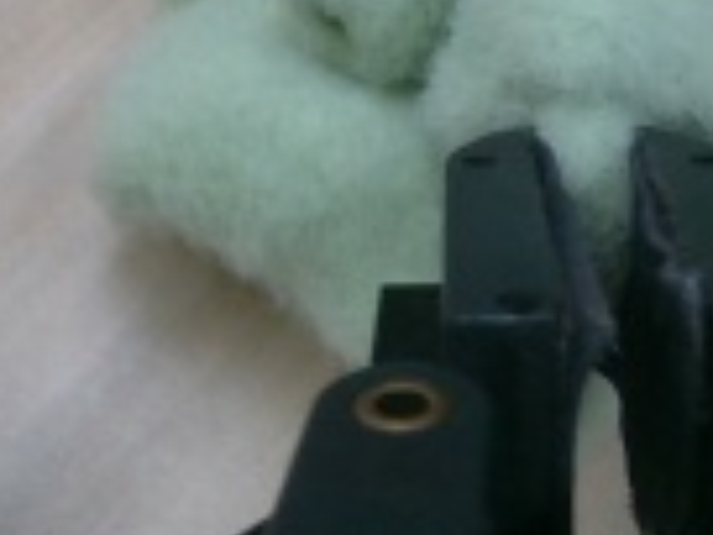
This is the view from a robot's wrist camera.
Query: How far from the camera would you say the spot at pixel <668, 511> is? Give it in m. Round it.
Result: 0.08
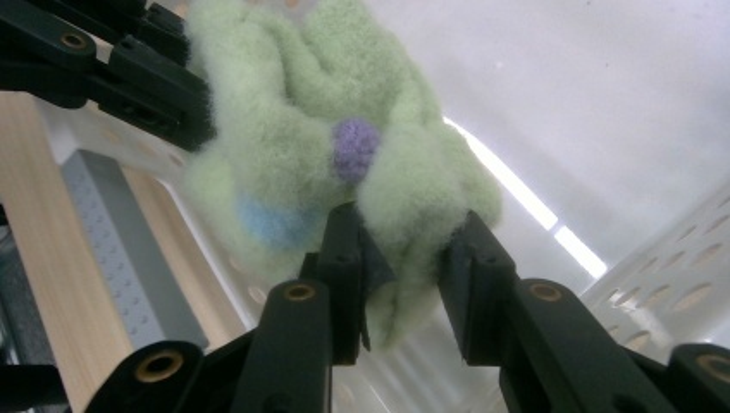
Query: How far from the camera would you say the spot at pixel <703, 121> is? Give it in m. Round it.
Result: 0.14
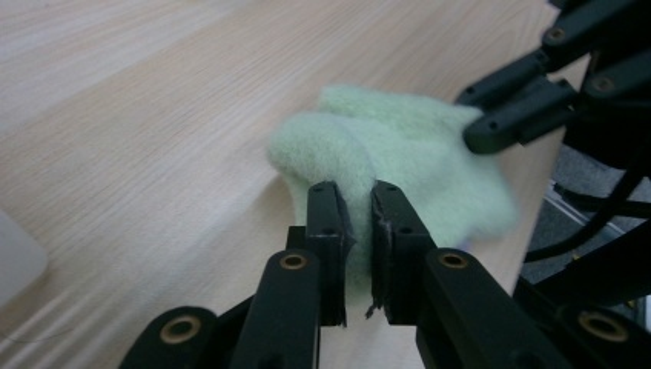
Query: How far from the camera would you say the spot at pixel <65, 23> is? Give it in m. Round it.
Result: 0.14
